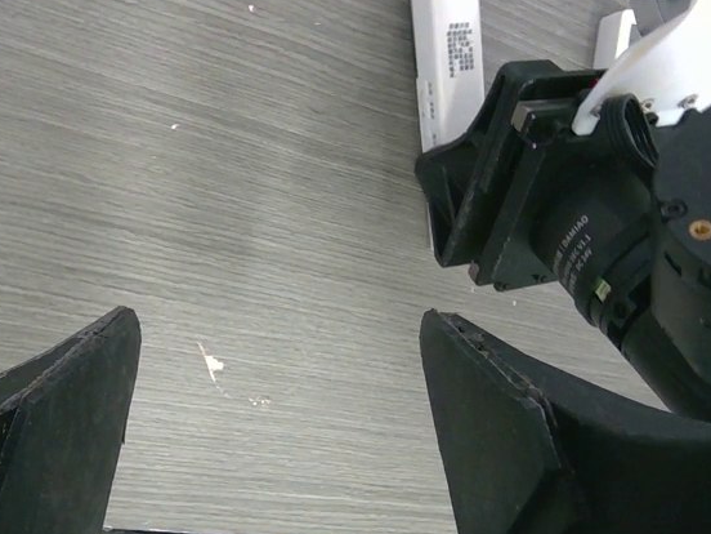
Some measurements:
Operator: How far from the camera would you say the point at (260, 375) is in millimetres?
Robot: 313
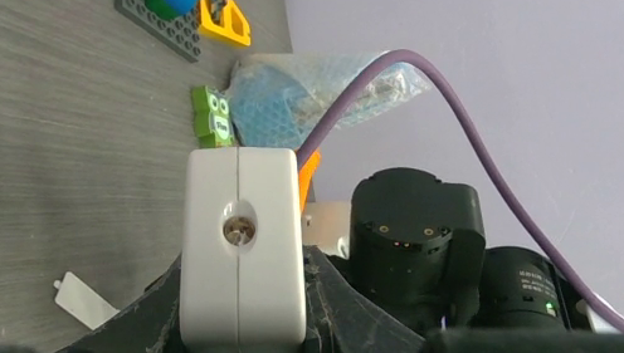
Operator: How far from the camera would you say the point at (350, 133) is in millimetres?
Robot: 933
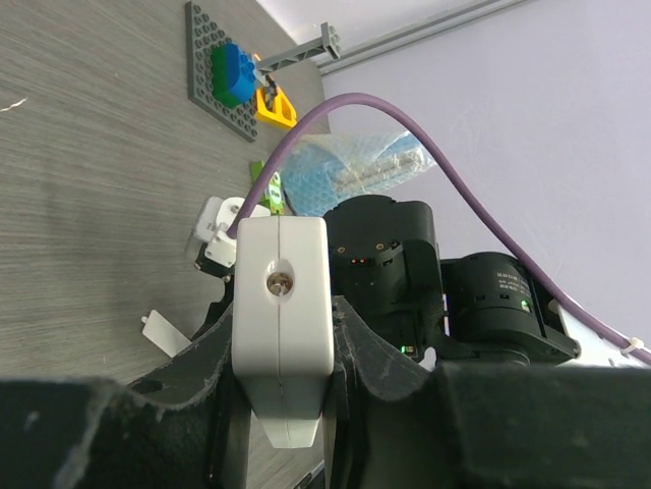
Operator: How far from the camera would you say the point at (522, 326) is in millimetres?
Robot: 270
